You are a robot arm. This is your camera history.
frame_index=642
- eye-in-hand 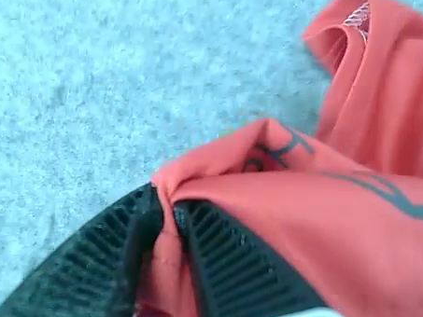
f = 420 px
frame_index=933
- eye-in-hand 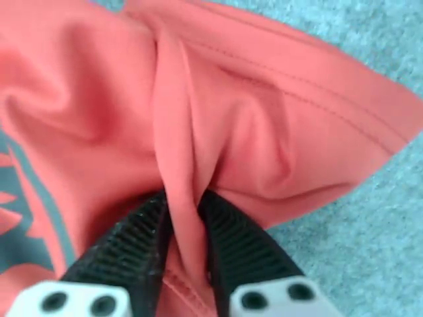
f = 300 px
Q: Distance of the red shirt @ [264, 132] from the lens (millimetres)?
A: 115 millimeters
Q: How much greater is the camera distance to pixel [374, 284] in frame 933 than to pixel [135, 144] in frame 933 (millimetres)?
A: 24 millimeters
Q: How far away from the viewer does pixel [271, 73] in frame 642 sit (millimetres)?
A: 198 millimeters
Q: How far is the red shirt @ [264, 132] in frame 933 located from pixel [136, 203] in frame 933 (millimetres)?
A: 63 millimeters
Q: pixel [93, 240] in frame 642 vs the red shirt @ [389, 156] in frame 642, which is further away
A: The red shirt @ [389, 156] in frame 642
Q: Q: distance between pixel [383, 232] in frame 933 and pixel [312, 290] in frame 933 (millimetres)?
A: 81 millimeters
